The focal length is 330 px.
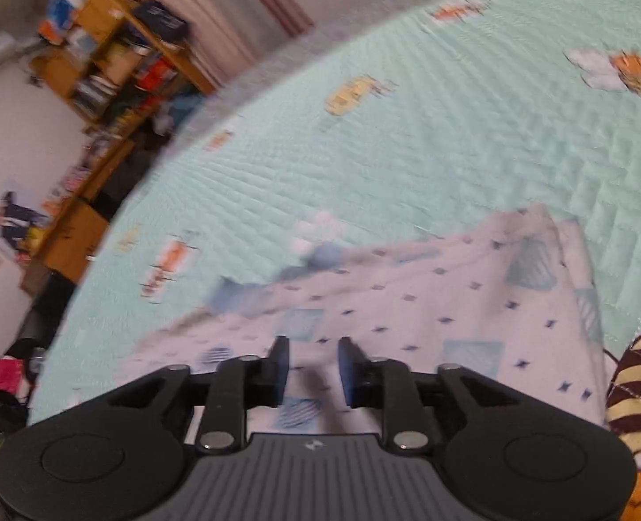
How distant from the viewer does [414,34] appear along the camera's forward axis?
47.8cm

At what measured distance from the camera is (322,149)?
0.37 meters

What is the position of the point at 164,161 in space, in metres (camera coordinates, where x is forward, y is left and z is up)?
(1.125, 0.589, 0.378)

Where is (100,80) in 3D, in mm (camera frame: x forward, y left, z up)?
(1822, 1657, 1375)

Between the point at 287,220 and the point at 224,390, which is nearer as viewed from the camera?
the point at 224,390

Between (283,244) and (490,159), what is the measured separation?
189mm

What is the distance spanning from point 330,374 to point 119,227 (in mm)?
989

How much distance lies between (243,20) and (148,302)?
2240mm

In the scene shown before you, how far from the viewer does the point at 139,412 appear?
0.199 feet

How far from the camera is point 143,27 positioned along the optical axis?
62.24 inches

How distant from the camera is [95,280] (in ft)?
2.39

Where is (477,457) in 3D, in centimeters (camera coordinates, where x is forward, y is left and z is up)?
(4.8, -2.9, -3.6)

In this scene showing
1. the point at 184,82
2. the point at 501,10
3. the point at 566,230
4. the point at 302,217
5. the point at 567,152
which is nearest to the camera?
the point at 566,230

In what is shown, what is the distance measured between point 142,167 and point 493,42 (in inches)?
92.07

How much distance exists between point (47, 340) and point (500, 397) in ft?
5.88

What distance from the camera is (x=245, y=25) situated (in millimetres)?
1846

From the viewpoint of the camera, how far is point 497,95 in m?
0.25

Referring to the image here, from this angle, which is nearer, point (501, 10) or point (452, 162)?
point (452, 162)

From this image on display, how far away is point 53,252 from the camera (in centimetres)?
121.7

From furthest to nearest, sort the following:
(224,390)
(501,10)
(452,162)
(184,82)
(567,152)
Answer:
(184,82)
(501,10)
(452,162)
(567,152)
(224,390)

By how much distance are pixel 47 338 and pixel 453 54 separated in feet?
6.05

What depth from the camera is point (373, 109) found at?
14.41 inches

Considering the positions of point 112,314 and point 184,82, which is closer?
point 112,314
